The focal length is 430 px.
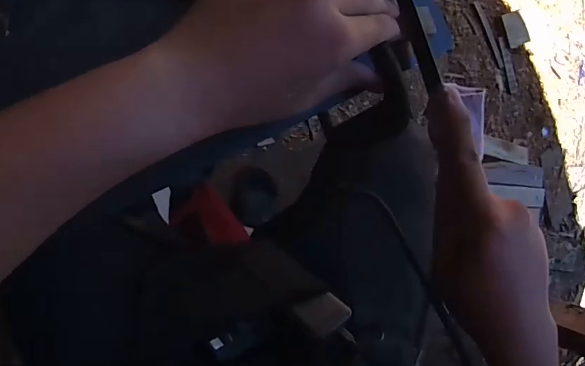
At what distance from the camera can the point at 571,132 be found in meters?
1.370

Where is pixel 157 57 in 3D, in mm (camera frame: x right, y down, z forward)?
(-64, -59, 192)

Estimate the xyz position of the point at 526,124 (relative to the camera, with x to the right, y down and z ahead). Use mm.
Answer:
(767, -171, 1251)

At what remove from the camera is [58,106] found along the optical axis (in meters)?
0.183

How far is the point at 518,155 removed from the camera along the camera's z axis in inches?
28.67

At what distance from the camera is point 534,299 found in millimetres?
241

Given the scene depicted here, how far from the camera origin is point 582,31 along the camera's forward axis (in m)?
1.354

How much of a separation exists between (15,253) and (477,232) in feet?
0.867

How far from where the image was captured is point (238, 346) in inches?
14.62

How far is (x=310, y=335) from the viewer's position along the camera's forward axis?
38.4 centimetres

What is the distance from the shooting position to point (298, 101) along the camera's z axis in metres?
0.225

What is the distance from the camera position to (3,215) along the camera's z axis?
18.4cm

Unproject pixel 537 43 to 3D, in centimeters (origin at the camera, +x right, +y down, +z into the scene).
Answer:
(85.1, -44.8, 124.7)
